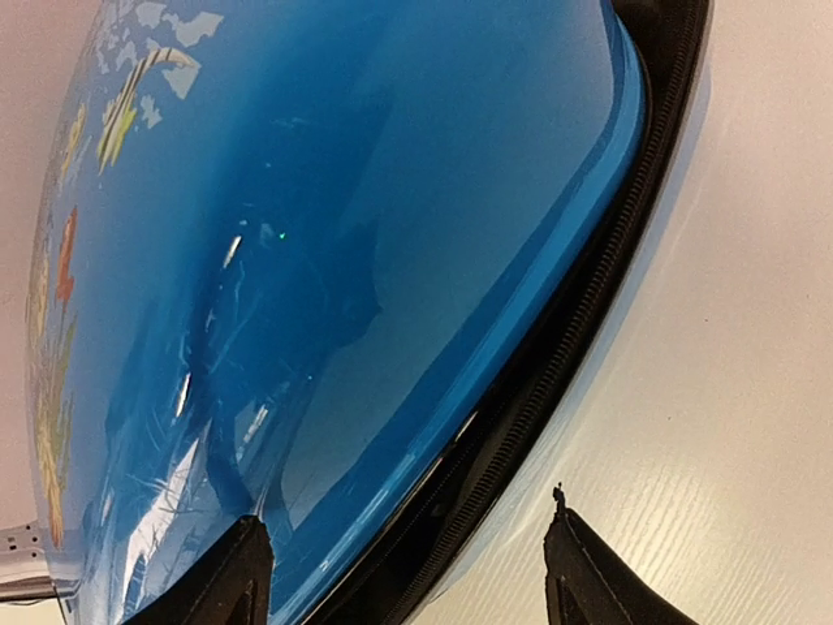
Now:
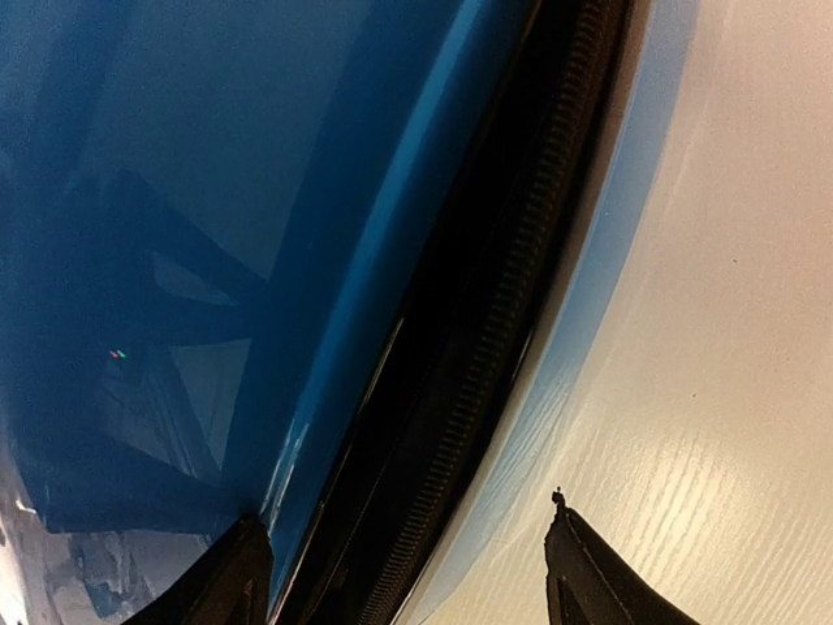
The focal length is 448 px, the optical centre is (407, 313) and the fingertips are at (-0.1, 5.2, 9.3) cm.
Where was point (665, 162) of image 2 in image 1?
[670, 225]
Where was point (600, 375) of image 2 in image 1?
[600, 397]
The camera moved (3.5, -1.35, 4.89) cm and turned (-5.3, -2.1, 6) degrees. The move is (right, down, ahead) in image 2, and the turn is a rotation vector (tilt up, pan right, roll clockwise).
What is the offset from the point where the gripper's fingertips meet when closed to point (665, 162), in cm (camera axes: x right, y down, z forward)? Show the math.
In image 1: (670, 225)
Lens distortion: too large to triangulate
Depth by eye ≈ 15.3 cm
Right of the camera ≈ 10.4 cm
Down from the camera ≈ -6.1 cm
Offset = (right, down, depth) − fingertips = (10.4, -6.1, 15.3) − (-0.1, 5.2, 9.3) = (10.5, -11.3, 6.0) cm
Would the fingertips close on that exact spot? no
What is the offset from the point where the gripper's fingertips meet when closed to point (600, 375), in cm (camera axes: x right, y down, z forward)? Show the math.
In image 1: (600, 397)
Lens distortion: noticeable, but triangulation still works here
Without the rotation = (600, 397) rotated by (5.3, 2.1, -6) degrees = (623, 334)
Disparity in y = 334 − 375 = -41 px
Pixels from centre = 334 − 313 = 21 px
Depth = (focal length × move down − pixels from centre × move ahead) / disparity = (448 × (-1.35) − 21 × 4.89) / (-41) = (-604.8 − 102.69) / (-41) = -707.49 / (-41) = 17.3 cm
Right of the camera ≈ 8.0 cm
Down from the camera ≈ 2.6 cm
Offset = (right, down, depth) − fingertips = (8.0, 2.6, 17.3) − (-0.1, 5.2, 9.3) = (8.1, -2.6, 8.0) cm
Would the fingertips close on that exact spot? no
